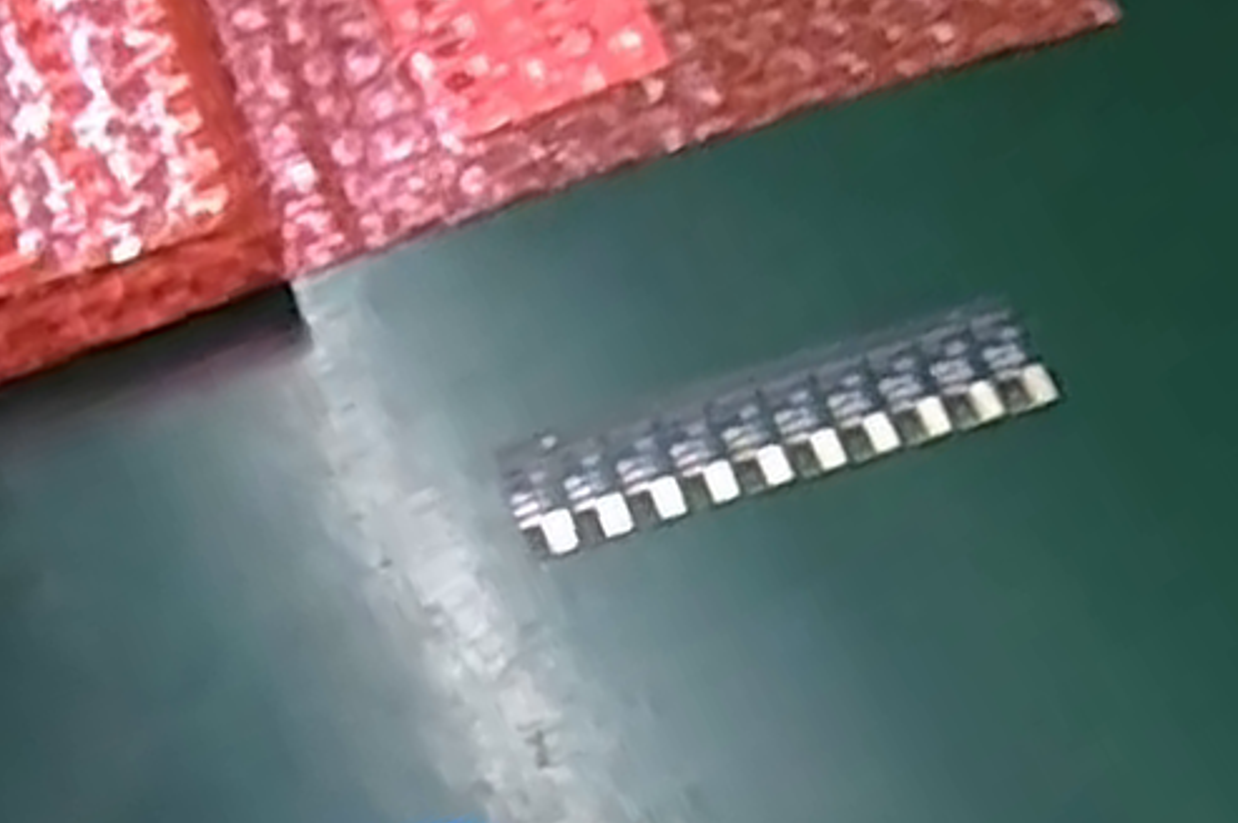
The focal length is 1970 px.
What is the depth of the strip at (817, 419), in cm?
35.7
